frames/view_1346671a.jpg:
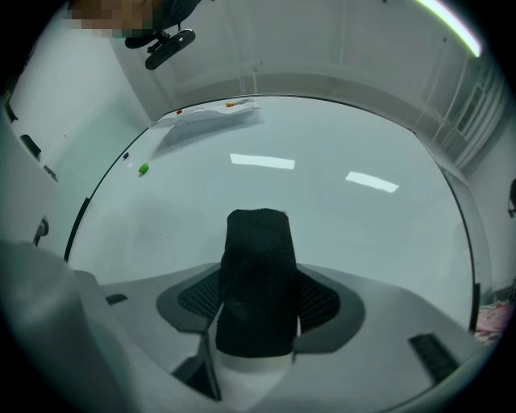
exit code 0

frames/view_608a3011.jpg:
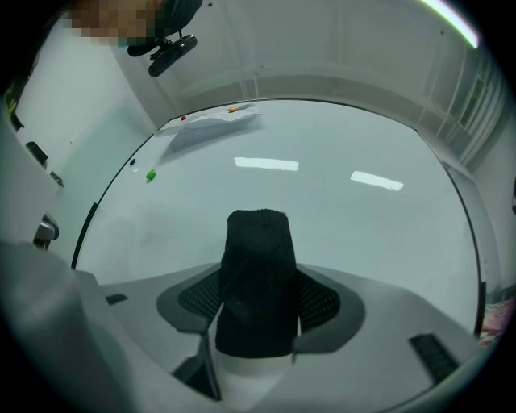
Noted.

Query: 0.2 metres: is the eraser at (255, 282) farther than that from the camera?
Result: No.
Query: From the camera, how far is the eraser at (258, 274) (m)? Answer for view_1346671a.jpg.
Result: 0.079 metres.
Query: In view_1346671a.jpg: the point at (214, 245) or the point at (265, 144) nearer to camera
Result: The point at (214, 245).
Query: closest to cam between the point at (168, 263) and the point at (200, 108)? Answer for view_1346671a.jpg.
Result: The point at (168, 263).
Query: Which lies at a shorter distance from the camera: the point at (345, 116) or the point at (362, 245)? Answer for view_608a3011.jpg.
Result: The point at (362, 245).
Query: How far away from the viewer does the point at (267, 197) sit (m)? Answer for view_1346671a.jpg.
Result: 0.140 metres.
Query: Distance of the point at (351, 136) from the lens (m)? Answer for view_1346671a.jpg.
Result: 0.182 metres.
